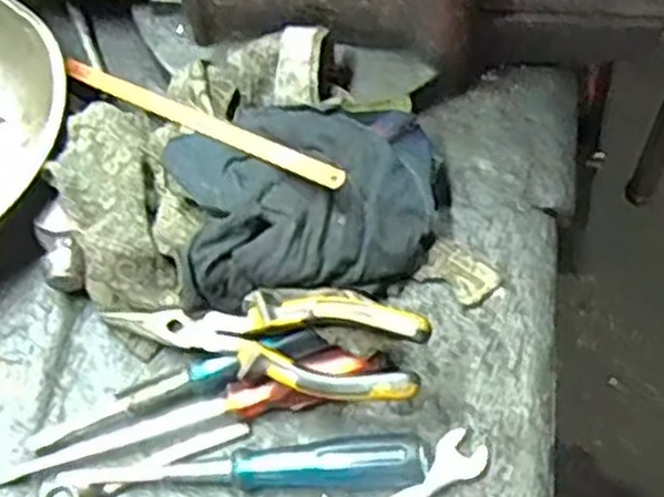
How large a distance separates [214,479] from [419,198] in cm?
19.9

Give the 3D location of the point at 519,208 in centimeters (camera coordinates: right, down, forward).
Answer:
(11.7, -2.5, 55.0)

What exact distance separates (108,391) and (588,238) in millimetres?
1094

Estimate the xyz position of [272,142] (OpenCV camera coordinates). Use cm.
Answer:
(-3.5, -6.2, 51.3)

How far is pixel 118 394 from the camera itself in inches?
20.35

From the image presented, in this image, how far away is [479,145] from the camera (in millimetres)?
573

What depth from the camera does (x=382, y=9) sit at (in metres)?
0.539

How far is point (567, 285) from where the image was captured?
1436mm

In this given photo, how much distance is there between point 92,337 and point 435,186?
0.230 meters

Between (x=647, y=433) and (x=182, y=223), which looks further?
(x=647, y=433)

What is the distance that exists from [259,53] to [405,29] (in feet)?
0.304

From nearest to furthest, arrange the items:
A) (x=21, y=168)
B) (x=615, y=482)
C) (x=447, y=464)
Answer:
(x=447, y=464) → (x=21, y=168) → (x=615, y=482)

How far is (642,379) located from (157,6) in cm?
101.8

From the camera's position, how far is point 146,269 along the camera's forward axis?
501 millimetres

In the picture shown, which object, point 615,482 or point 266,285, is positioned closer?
point 266,285

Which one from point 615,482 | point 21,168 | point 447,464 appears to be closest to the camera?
point 447,464

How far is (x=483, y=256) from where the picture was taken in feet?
1.755

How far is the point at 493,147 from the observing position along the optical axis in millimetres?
570

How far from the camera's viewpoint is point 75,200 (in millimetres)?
510

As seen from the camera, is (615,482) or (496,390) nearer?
(496,390)

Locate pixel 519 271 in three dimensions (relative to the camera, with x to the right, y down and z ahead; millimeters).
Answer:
(114, 14, 532)

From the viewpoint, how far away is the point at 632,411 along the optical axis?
131.6 cm

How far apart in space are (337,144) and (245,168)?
5.6cm
